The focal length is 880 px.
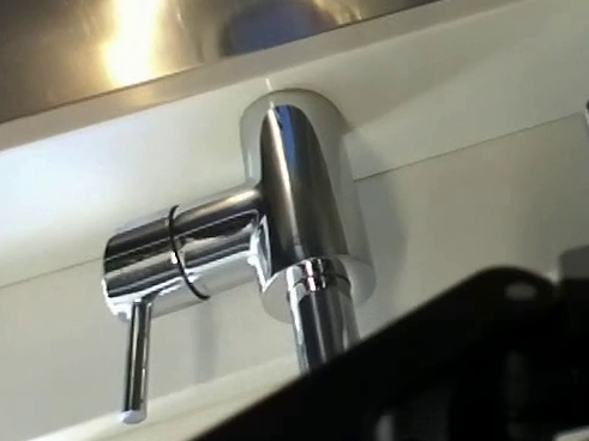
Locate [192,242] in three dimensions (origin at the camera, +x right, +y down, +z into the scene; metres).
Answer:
(-0.046, 0.010, 0.438)

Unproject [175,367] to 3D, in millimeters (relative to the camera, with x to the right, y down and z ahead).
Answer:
(-58, 75, 485)

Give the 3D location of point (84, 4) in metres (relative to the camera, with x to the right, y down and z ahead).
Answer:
(-0.127, -0.135, 0.573)

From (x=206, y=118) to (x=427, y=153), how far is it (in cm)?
13.2

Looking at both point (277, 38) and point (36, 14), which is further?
point (36, 14)

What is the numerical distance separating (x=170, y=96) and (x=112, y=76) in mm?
101

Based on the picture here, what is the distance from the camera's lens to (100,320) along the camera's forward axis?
523 millimetres

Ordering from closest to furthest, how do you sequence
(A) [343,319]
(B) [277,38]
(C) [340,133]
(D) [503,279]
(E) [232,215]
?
(D) [503,279] < (A) [343,319] < (E) [232,215] < (C) [340,133] < (B) [277,38]

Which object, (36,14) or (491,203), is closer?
(491,203)

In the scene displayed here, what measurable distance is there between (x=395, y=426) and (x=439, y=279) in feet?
1.269

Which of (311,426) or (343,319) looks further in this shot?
(343,319)

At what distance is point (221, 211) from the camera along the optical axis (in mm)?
440

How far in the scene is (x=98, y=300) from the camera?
1.744ft

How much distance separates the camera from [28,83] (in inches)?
21.88

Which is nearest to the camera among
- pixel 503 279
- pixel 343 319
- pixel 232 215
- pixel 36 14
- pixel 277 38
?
pixel 503 279

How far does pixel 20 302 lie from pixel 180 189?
0.113m

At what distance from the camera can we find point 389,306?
47.8 centimetres

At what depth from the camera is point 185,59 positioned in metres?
0.546

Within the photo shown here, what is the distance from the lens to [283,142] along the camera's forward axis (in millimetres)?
452

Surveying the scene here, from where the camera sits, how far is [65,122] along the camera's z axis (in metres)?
0.470

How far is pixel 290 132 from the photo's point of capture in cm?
45.5

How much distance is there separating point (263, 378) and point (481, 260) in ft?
0.427

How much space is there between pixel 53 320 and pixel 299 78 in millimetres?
195
